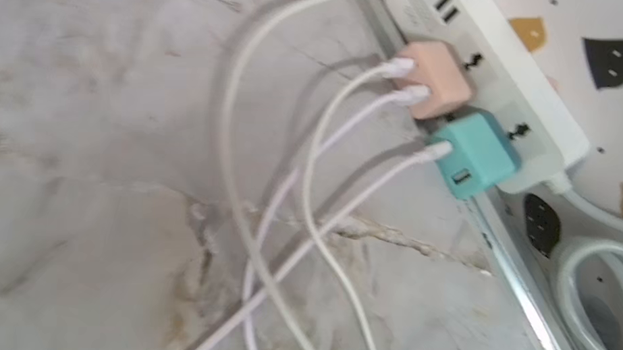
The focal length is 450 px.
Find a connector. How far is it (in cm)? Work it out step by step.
Location: (482, 160)
Endpoints: (441, 171), (505, 135)
Apparent span = √((505 - 441)² + (171 - 135)²) = 73 px
Real span ≈ 4.6 cm
Distance from the camera = focal length · real span / apparent span = 450 · 4.6 / 73 = 28.4 cm
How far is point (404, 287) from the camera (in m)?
0.24
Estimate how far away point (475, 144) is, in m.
0.27
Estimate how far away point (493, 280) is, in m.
0.26
